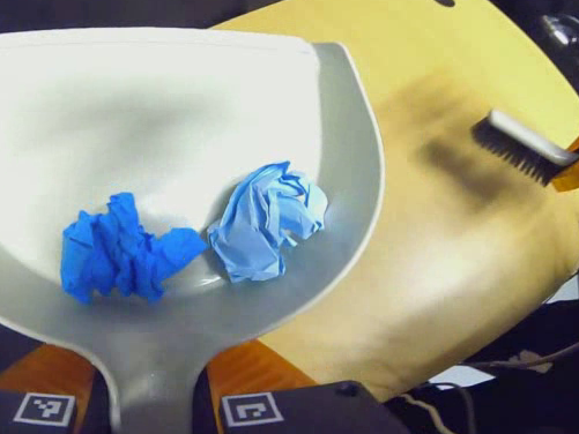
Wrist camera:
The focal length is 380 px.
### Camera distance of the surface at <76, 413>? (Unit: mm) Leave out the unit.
65

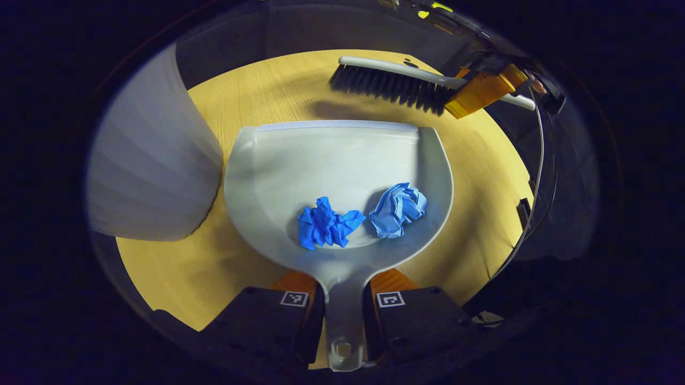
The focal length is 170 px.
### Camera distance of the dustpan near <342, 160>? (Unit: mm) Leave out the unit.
142

